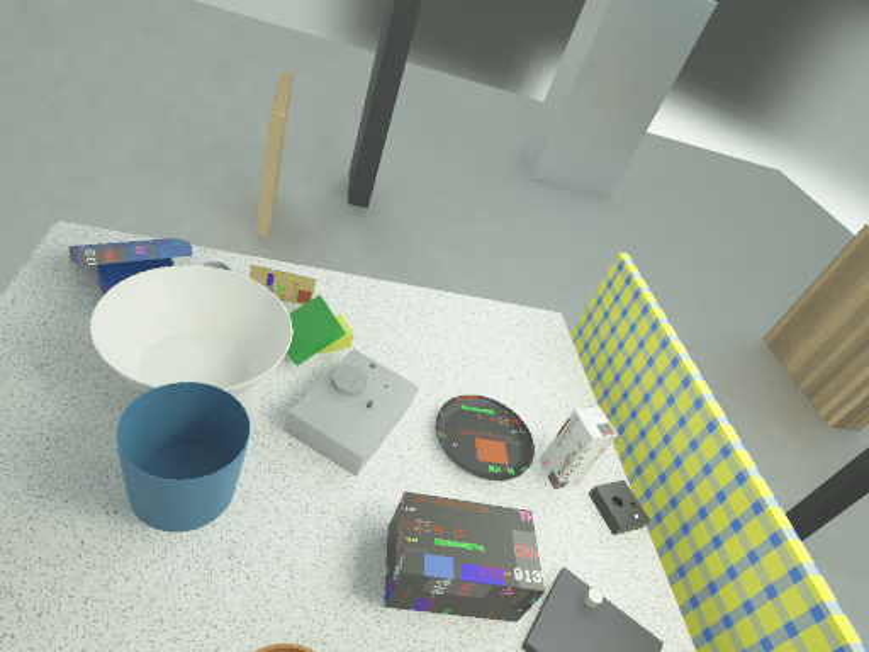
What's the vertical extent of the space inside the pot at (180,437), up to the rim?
11.3 cm
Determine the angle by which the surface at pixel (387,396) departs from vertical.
90°
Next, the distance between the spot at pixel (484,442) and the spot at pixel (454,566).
28.0 cm
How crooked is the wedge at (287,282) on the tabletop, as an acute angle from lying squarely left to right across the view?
2°
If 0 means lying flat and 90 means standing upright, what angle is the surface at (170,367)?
0°
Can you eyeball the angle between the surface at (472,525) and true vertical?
90°
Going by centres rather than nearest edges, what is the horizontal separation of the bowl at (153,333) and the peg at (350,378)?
21.9 cm
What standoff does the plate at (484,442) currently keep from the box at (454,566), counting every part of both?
8.9 cm
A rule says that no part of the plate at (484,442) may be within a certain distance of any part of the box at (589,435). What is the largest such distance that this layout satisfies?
1.3 cm
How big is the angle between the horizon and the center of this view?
38°
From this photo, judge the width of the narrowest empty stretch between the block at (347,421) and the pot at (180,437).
8.5 cm
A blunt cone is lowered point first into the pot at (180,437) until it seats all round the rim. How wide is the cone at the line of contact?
13.3 cm
